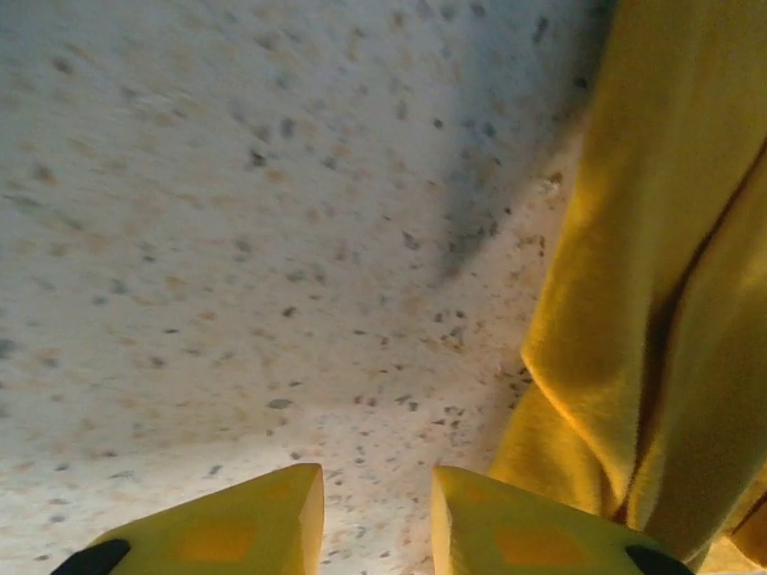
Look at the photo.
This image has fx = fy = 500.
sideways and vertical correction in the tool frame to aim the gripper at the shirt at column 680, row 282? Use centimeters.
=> Right: 6.7 centimeters, up: 2.8 centimeters.
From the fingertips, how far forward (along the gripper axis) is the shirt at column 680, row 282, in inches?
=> Around 1.4 inches.
